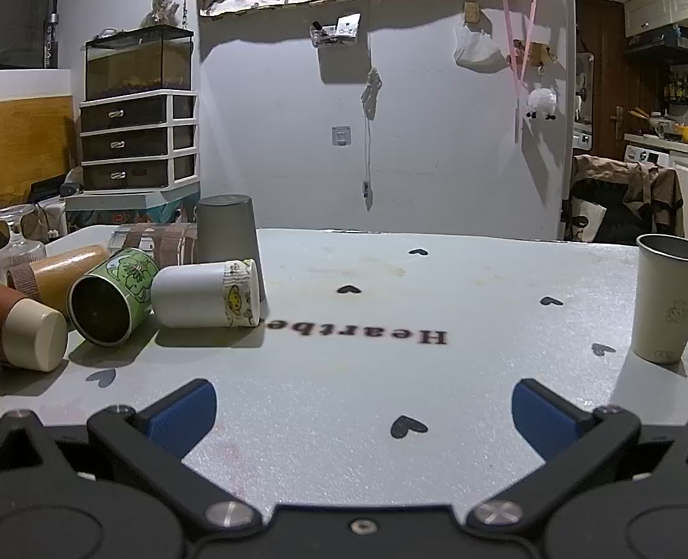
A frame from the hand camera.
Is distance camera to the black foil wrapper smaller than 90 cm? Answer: Not in this picture.
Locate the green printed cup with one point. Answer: <112, 298>
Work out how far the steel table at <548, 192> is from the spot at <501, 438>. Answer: Not in frame.
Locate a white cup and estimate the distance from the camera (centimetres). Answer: <204, 294>, 40 cm
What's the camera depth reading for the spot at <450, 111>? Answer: 118 cm.
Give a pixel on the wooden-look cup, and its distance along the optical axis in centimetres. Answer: <60, 273>, 41 cm
